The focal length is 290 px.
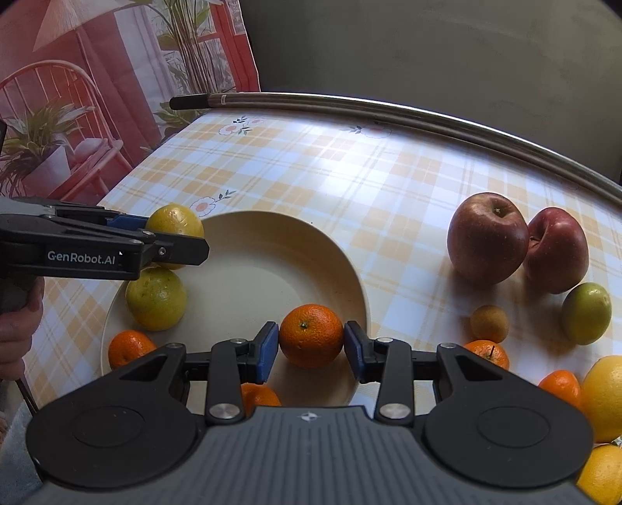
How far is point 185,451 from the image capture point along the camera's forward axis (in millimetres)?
42

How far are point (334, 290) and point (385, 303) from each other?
0.038 meters

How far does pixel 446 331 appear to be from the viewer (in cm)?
17.7

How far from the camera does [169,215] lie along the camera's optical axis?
181 millimetres

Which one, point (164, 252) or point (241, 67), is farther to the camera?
point (241, 67)

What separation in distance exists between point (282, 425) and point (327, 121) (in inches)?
15.15

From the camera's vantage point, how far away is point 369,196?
0.264 m

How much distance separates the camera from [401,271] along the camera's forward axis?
0.691ft

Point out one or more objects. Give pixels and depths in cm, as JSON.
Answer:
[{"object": "small orange mandarin", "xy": [311, 335], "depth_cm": 13.2}, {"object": "small brownish fruit", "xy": [488, 323], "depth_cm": 15.5}]

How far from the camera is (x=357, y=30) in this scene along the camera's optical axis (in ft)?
3.296

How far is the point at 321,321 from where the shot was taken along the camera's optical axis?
13.7 centimetres

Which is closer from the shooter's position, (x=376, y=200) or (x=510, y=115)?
(x=376, y=200)

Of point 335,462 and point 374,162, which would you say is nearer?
point 335,462

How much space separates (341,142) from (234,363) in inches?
12.08

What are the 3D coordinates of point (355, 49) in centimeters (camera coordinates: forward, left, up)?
(108.6, -22.0, 97.1)

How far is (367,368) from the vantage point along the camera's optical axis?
9.4cm

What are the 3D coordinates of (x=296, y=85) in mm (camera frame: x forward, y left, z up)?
(1380, 65, 935)

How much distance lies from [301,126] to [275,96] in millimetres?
94
